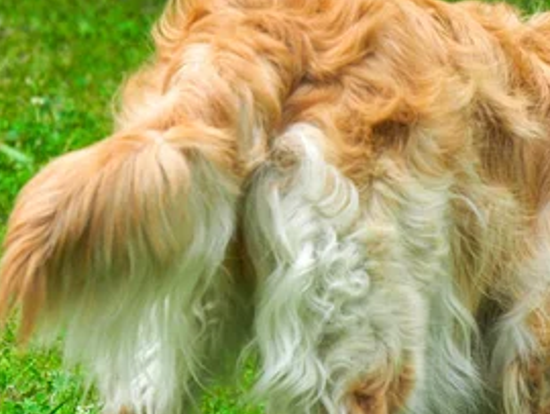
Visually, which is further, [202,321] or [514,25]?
[514,25]

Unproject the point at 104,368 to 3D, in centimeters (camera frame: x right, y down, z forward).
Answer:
(-36, 34, 371)

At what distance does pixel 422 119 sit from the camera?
3.87m

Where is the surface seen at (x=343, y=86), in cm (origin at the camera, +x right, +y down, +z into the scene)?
(15, -26, 380)

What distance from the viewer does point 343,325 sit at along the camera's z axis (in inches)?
144

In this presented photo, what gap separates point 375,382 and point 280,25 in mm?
812

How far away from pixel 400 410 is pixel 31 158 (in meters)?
3.54

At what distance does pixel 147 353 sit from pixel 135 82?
0.63 meters

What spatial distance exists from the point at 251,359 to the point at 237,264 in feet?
0.85

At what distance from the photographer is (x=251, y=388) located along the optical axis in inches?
150

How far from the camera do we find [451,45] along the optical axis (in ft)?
13.4

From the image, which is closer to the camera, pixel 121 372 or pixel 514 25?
pixel 121 372

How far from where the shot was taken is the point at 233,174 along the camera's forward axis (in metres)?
3.54

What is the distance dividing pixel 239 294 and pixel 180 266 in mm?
306

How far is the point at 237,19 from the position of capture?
3.89m

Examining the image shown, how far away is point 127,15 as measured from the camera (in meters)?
8.85

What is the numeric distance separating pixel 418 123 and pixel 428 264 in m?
0.31

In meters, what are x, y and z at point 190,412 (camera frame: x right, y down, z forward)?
(-0.19, 0.47, 3.95)

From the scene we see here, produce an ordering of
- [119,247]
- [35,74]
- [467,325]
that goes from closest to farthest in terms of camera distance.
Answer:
1. [119,247]
2. [467,325]
3. [35,74]

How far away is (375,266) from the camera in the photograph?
3.70 meters

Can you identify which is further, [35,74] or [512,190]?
[35,74]

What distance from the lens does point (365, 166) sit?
3.71 m

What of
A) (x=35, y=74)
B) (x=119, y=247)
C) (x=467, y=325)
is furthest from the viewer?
(x=35, y=74)
